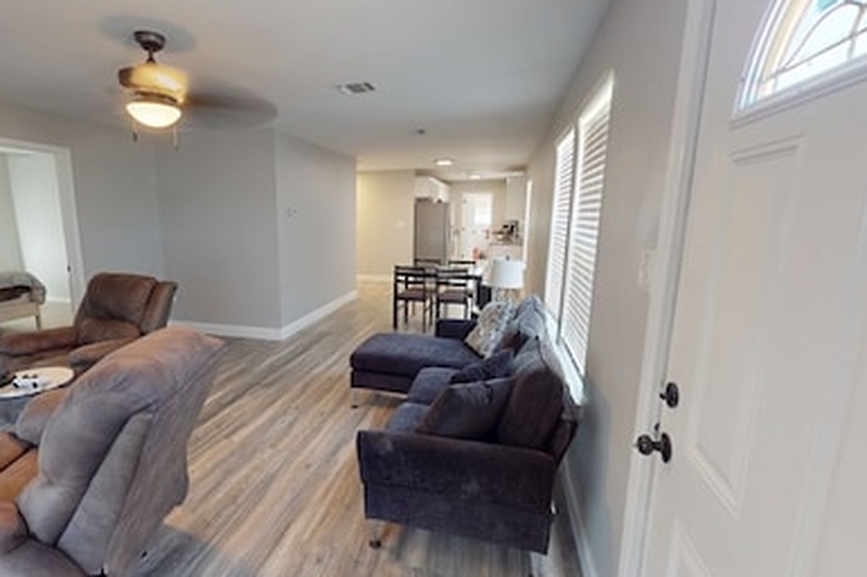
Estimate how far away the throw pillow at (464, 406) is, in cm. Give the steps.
Edges: (417, 432), (510, 380)
Real size ≈ 44.6 cm
Size in the image = √((510 - 417)² + (432 - 380)²) = 107 px
Focal length ≈ 460 px
Distance from the camera = focal length · real size / size in the image = 460 · 44.6 / 107 = 191.7 cm
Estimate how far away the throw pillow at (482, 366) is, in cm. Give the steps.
Edges: (450, 383), (514, 352)
Real size ≈ 37.1 cm
Size in the image = √((514 - 450)² + (383 - 352)²) = 71 px
Distance from the camera = focal length · real size / size in the image = 460 · 37.1 / 71 = 240.4 cm
